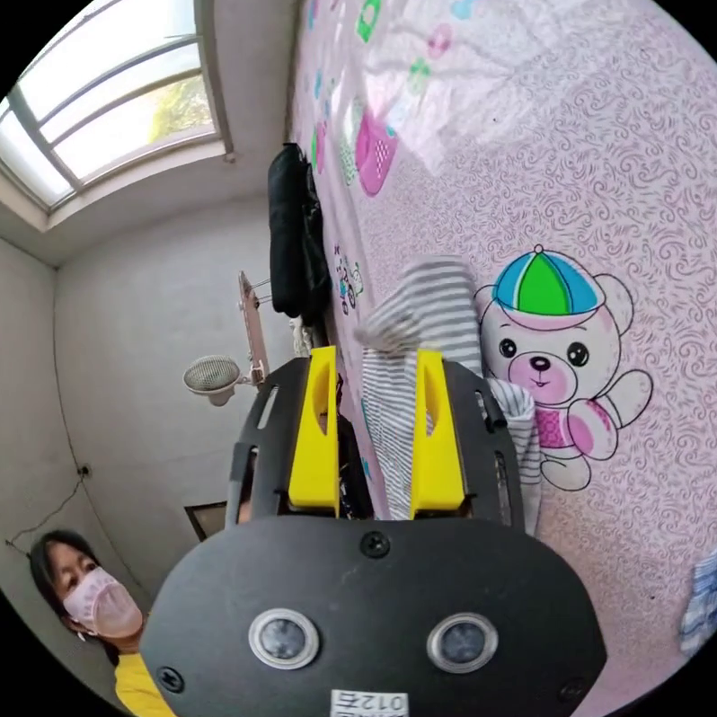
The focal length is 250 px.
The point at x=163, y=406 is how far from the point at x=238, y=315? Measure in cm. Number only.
107.6

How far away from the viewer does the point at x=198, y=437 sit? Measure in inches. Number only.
76.4

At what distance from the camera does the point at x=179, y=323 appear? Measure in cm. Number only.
190.9

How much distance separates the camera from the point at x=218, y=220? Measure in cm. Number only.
202.4

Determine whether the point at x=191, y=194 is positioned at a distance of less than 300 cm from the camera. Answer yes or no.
Yes

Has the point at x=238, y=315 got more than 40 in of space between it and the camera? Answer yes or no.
Yes

